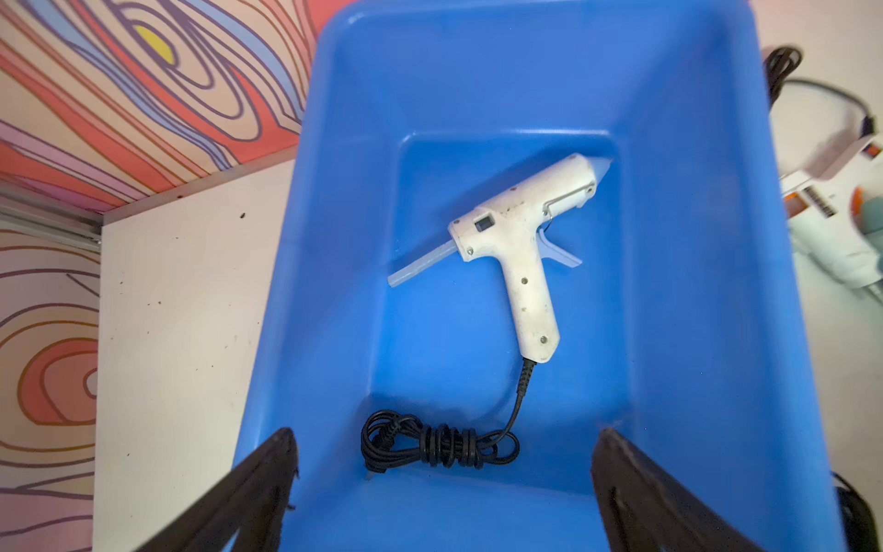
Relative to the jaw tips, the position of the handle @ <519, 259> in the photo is higher.
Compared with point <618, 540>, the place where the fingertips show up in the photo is higher.
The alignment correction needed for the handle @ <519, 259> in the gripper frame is 7.0 centimetres right and 3.0 centimetres down.
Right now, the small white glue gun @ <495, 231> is 21.2 centimetres from the gripper tips.
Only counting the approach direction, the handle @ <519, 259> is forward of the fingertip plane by 19.2 centimetres.
